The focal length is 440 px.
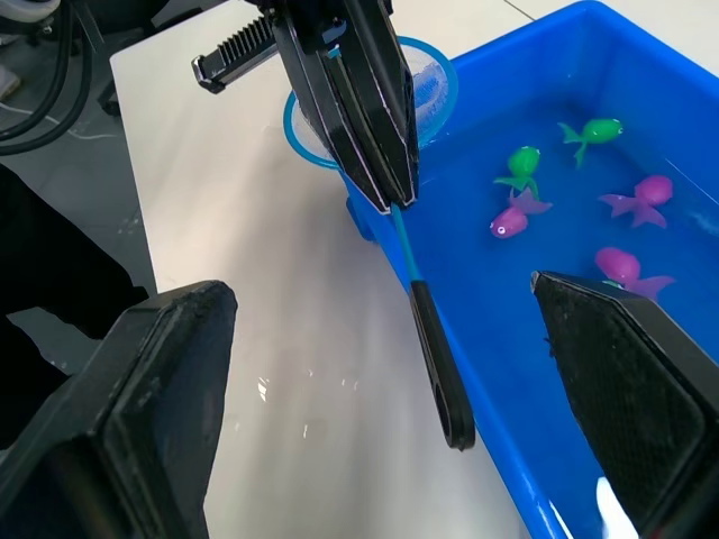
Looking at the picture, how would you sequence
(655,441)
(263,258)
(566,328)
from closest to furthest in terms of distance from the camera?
(655,441)
(566,328)
(263,258)

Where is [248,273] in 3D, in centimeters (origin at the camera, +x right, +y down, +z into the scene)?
(-8.6, 0.5, 34.0)

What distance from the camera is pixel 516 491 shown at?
161 millimetres

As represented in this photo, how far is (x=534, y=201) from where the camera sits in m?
0.280

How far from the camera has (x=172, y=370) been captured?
6.2cm

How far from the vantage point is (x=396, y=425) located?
0.838ft

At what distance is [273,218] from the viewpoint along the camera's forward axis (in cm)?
36.4

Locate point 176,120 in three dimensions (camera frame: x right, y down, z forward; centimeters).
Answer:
(-19.4, -15.5, 46.1)

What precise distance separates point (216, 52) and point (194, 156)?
269mm

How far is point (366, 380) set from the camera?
0.274 metres

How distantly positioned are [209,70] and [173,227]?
0.751ft

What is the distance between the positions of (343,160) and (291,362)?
0.186 metres

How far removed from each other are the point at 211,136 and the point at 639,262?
0.382 m

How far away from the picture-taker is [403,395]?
0.860ft

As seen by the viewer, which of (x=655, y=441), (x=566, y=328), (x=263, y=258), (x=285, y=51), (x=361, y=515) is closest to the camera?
(x=655, y=441)

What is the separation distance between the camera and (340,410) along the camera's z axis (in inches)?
10.58

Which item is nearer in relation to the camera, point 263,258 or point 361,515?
point 361,515

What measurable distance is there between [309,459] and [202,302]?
0.211m

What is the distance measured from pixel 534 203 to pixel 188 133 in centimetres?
34.7

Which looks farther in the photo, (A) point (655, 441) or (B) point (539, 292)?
(B) point (539, 292)

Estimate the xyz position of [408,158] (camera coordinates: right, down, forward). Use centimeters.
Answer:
(1.4, -3.2, 13.1)

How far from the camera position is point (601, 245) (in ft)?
0.846

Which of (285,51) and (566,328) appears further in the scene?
(285,51)
